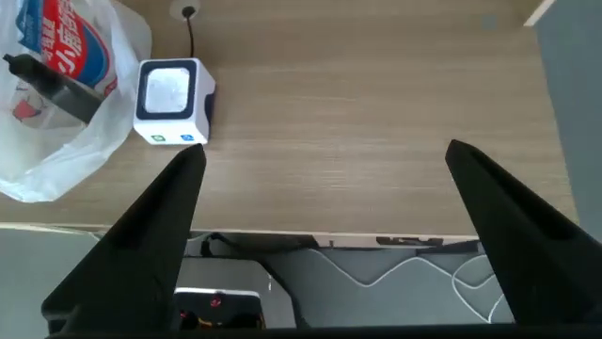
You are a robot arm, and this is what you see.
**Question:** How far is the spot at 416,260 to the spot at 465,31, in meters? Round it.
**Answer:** About 0.93 meters.

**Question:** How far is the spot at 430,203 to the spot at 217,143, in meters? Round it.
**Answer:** About 0.31 meters.

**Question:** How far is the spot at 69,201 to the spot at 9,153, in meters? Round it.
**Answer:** About 0.10 meters.

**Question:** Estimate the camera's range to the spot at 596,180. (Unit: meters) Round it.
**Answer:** Close to 1.07 meters.

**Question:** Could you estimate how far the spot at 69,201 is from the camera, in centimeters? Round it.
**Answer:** Close to 46 centimeters.

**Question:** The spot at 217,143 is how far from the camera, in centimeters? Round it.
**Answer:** That's 45 centimeters.

